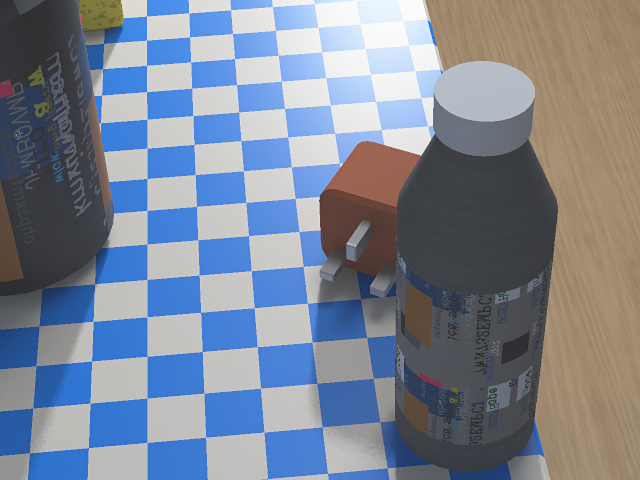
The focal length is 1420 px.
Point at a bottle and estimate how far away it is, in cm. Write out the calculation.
Location: (473, 274)
Opposite edges: (396, 264), (551, 268)
Apparent span = √((551 − 396)² + (268 − 264)²) = 155 px
True span ≈ 5.0 cm
Depth = focal length × true span / apparent span = 1420 × 5.0 / 155 = 45.8 cm
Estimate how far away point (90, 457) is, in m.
0.515
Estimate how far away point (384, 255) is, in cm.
56.6
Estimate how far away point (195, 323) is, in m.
0.563
